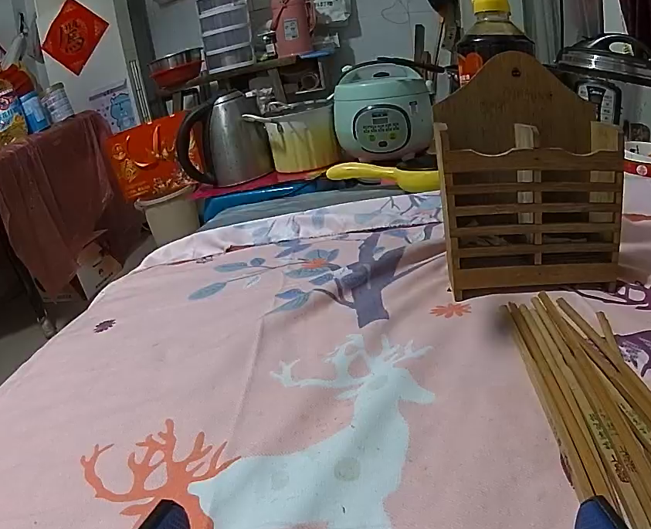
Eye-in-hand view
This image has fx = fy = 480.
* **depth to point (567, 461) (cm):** 18.6
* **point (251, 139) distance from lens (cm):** 107.1
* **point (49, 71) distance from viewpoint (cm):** 214.4
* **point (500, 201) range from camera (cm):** 34.3
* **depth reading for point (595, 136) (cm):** 35.3
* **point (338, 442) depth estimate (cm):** 23.0
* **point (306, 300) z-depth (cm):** 39.0
